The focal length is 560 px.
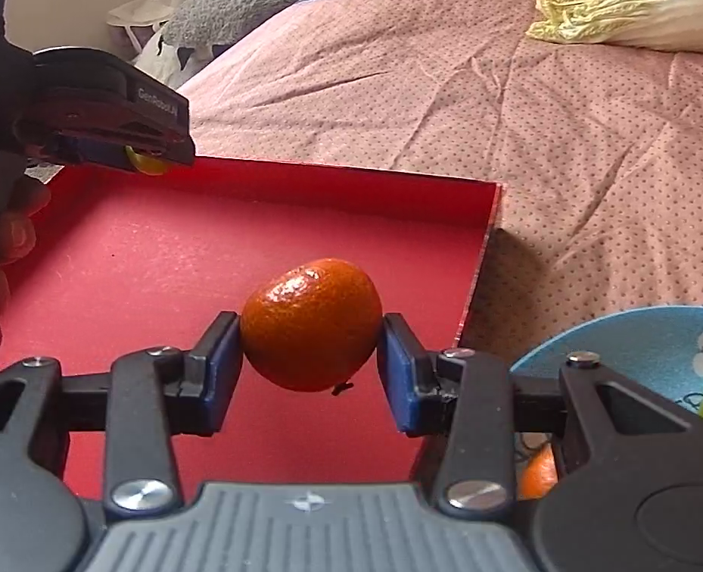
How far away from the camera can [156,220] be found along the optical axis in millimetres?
381

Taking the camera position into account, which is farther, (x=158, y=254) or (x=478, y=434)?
(x=158, y=254)

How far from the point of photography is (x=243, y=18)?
2.807 ft

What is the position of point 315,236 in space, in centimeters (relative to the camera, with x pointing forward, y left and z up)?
(34.0, 2.1, 3.0)

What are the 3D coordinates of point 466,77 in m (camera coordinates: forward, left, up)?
(0.416, -0.092, 0.160)

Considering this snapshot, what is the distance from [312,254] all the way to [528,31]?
0.957ft

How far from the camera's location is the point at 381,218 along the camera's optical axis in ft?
1.110

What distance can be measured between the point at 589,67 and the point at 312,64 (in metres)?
0.243

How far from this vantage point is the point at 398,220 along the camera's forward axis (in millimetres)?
335

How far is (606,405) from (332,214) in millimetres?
275

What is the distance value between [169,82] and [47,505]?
1.015m

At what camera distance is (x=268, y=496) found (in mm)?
61

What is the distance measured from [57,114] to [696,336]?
286 millimetres

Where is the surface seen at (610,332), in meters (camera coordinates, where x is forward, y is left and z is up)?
(0.238, -0.117, -0.025)

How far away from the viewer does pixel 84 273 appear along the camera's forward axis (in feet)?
1.179

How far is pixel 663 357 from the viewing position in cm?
23.5

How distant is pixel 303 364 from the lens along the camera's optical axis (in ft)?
0.418

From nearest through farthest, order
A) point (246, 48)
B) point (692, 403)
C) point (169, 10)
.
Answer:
point (692, 403), point (246, 48), point (169, 10)

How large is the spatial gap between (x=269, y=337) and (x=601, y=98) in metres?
0.344

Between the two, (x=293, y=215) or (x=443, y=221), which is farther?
(x=293, y=215)

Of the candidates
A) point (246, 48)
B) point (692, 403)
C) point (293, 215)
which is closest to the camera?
point (692, 403)

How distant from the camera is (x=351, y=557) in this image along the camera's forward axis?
0.053m

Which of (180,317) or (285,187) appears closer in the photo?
(180,317)
